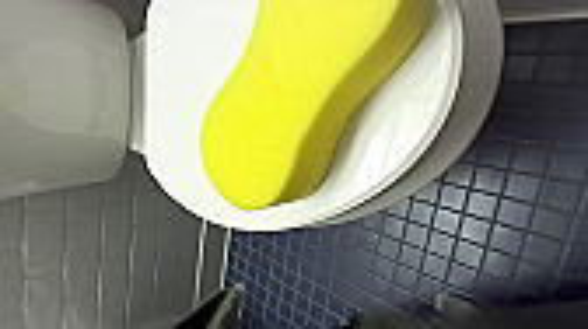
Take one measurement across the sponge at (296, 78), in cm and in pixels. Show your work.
Actual size ~ 9.7 cm
Endpoints: (250, 47), (348, 114)
Size in the image = sqrt((348 - 250)**2 + (114 - 47)**2) = 119 px
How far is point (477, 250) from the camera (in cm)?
59.0
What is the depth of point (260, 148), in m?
0.25
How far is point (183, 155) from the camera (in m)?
0.47
